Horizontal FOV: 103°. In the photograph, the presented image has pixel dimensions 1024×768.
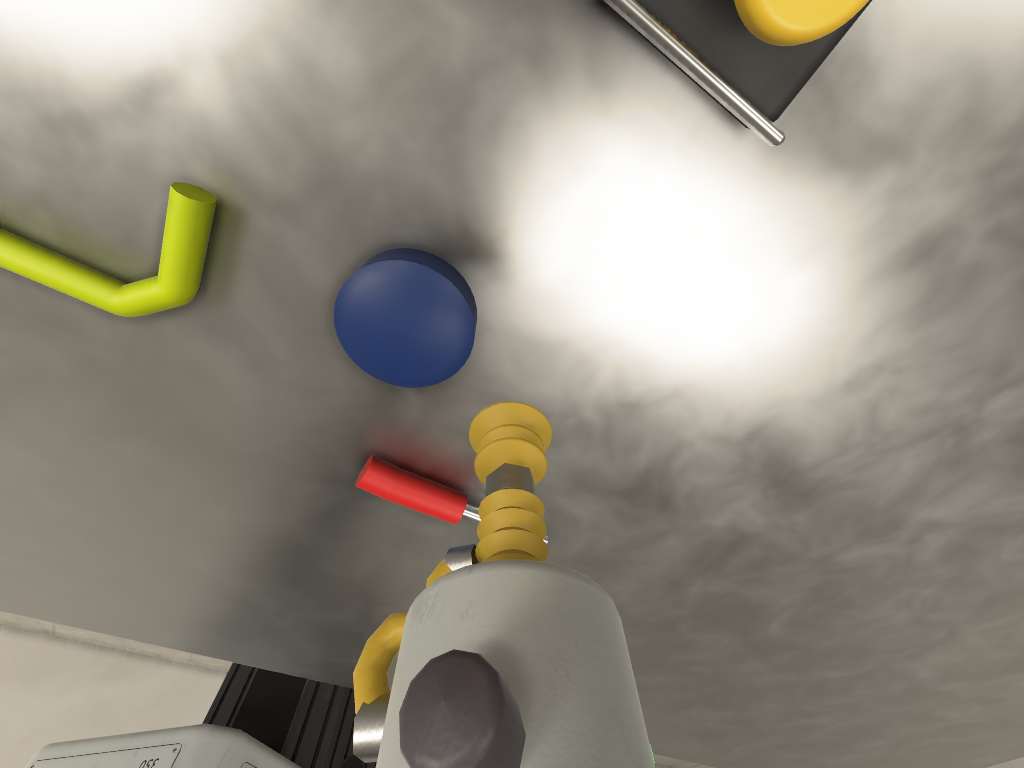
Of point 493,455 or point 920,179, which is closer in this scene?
point 493,455

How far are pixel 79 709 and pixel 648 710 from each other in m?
2.755

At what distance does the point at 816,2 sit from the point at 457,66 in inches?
4.65

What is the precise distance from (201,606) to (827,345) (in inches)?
20.56

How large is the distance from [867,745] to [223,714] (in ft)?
3.601

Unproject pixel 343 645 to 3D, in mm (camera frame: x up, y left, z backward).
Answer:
(-259, 167, -407)

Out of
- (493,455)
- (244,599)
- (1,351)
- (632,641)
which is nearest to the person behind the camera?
(493,455)

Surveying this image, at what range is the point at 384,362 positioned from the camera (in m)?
0.204

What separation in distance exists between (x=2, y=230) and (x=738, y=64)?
1.053 ft

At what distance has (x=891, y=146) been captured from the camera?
0.586 ft

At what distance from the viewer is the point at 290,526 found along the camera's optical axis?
309 mm

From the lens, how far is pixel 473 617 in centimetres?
6.0

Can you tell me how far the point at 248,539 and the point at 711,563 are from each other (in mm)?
371

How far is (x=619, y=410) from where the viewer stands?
0.254 metres

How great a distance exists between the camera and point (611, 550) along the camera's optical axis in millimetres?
330

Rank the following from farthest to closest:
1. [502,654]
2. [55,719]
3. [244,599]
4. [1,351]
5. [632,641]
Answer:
[55,719]
[632,641]
[244,599]
[1,351]
[502,654]

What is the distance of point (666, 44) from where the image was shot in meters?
0.141

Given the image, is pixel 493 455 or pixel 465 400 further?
pixel 465 400

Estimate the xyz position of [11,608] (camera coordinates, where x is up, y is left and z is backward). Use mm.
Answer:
(-199, 443, -363)

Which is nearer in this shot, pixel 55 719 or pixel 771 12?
pixel 771 12

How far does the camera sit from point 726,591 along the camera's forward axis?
365 millimetres

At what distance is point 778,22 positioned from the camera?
0.389 ft

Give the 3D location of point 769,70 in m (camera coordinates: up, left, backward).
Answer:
(0.115, -0.095, -0.151)
